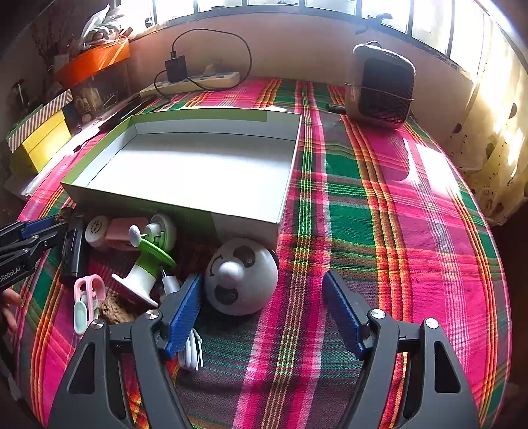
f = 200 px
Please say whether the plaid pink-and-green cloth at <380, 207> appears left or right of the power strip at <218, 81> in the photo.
Right
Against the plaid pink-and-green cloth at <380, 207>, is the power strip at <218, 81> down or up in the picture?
Up
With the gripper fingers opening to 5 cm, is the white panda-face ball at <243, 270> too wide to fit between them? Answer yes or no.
No
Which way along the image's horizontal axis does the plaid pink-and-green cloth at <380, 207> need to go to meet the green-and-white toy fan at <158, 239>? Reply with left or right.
Left
